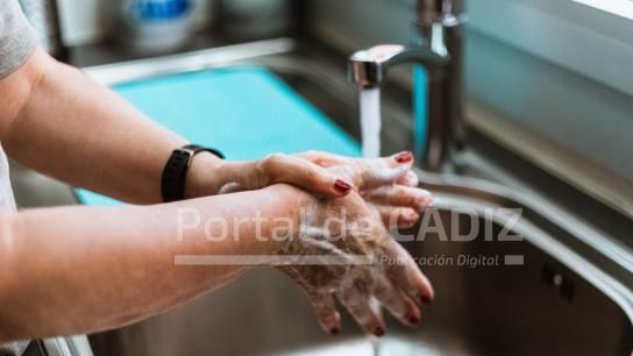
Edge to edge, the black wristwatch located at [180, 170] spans 1.9 centimetres.
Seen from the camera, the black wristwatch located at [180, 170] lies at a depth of 119.6 centimetres.
